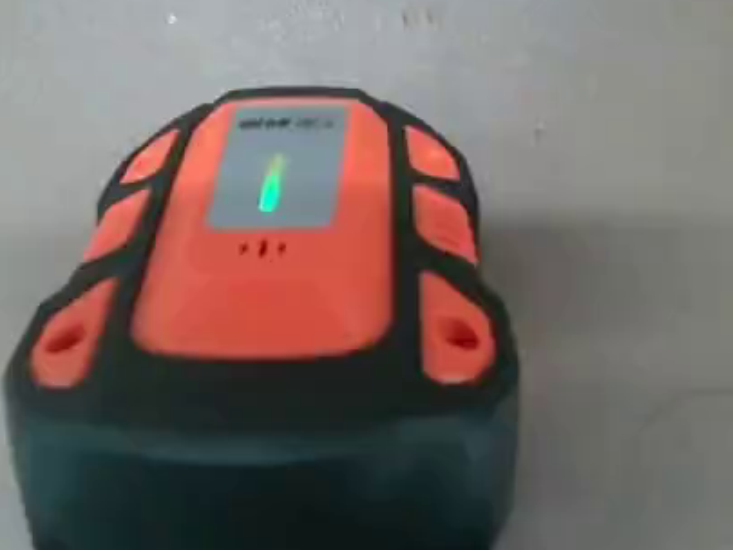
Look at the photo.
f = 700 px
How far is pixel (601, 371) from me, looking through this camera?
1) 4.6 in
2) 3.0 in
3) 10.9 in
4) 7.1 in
4) 7.1 in

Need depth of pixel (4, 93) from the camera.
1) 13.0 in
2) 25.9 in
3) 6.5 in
3) 6.5 in

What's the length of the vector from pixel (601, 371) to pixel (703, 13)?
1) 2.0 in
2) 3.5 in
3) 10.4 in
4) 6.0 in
2) 3.5 in

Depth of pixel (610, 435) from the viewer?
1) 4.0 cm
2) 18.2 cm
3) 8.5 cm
2) 18.2 cm

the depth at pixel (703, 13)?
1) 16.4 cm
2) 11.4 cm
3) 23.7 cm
1) 16.4 cm

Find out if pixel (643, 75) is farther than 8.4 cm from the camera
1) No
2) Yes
2) Yes

